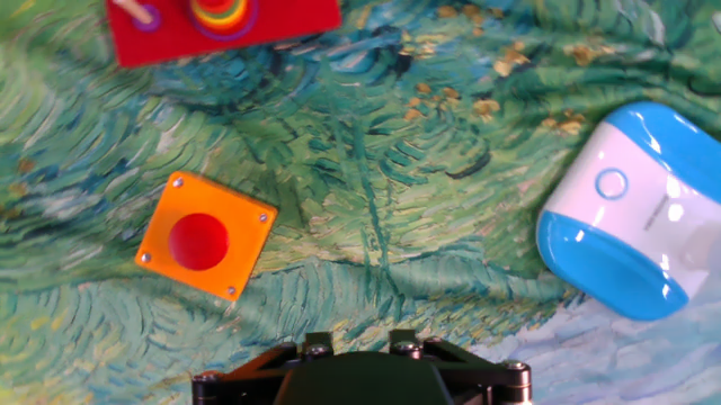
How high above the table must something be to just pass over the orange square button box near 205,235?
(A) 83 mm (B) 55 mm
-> A
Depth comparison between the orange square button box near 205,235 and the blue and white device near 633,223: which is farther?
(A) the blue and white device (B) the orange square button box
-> A
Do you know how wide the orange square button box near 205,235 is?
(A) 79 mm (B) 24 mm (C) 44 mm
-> A
